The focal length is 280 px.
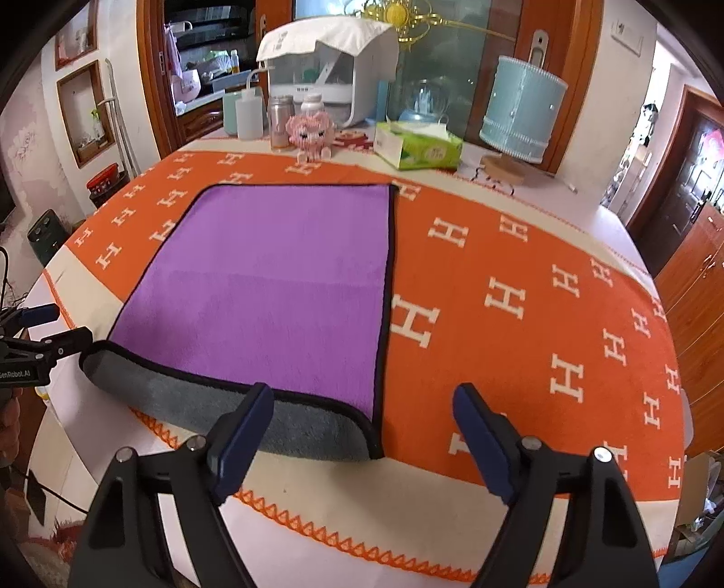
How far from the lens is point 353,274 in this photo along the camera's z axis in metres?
0.27

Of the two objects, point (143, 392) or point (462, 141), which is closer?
point (143, 392)

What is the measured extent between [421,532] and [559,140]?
2.581 feet

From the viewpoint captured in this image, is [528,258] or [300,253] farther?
[528,258]

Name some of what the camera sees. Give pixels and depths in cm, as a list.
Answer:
- blue lamp (521, 113): 32.5 cm
- tissue box (419, 147): 38.7 cm
- grey underside (190, 403): 16.7 cm

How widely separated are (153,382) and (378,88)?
75.5 centimetres

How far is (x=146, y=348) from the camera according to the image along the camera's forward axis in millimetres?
204

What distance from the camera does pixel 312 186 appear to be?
0.36 m

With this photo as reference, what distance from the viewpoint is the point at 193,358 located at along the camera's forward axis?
20.4 centimetres

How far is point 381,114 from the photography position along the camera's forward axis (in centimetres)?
62.5

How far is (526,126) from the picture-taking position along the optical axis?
337 mm

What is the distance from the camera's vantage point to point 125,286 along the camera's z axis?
0.25 m

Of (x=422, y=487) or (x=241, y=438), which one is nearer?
(x=241, y=438)

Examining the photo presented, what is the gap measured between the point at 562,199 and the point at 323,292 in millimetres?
561

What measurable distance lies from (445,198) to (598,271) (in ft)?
0.91

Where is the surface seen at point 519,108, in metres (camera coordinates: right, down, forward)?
(0.266, -0.346, 0.321)

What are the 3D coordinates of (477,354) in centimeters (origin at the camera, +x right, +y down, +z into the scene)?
(10.1, 3.8, 22.8)

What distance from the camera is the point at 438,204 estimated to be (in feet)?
1.20
